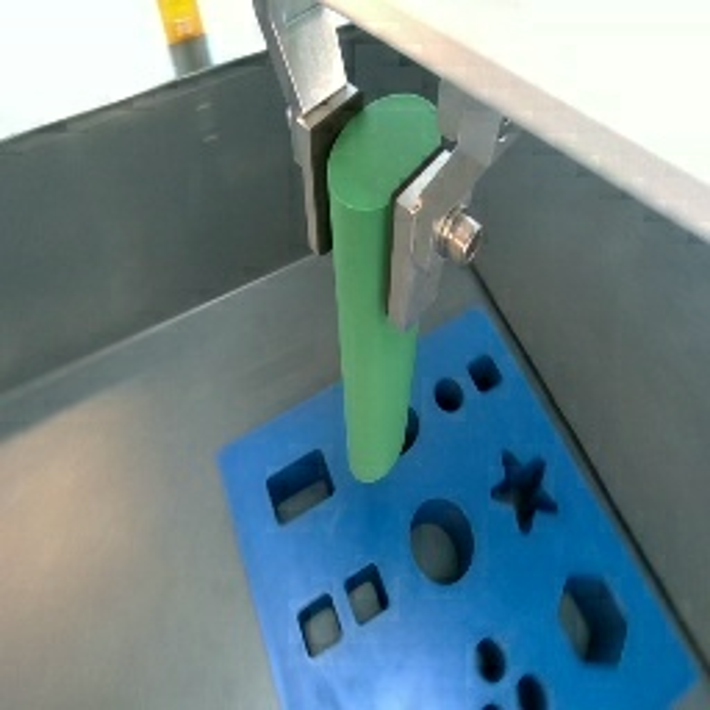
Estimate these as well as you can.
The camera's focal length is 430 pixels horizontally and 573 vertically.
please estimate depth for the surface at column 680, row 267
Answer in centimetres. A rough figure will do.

31 cm

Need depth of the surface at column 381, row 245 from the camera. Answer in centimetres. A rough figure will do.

12 cm

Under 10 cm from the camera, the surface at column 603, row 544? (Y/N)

N

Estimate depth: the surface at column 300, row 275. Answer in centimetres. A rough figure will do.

44 cm

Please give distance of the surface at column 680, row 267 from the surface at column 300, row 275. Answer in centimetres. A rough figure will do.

32 cm

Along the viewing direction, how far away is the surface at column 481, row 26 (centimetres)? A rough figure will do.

7 cm

